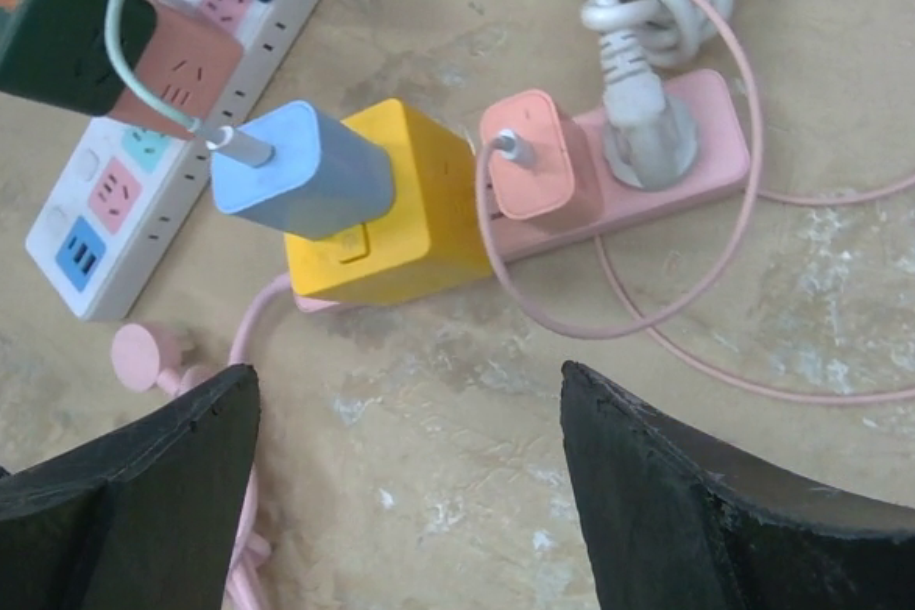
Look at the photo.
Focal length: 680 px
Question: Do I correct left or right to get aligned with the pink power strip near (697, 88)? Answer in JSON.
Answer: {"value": "right"}

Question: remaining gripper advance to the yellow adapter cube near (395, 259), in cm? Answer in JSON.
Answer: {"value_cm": 7.5}

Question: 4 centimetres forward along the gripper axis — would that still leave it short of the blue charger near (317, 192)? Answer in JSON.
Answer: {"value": true}

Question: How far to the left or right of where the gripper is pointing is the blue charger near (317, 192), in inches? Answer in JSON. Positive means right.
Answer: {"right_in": -1.1}

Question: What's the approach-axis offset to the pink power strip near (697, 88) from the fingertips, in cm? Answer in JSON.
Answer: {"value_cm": 13.1}

